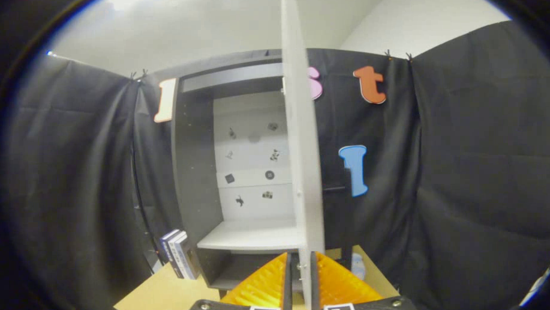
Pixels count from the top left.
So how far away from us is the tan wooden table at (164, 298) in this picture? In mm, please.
493 mm
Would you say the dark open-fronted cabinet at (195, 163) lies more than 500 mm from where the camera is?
yep
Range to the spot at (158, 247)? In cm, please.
91.3 cm
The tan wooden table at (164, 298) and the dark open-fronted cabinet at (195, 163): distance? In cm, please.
67.2 cm
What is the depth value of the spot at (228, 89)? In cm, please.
68.9 cm
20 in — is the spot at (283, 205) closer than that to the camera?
nope
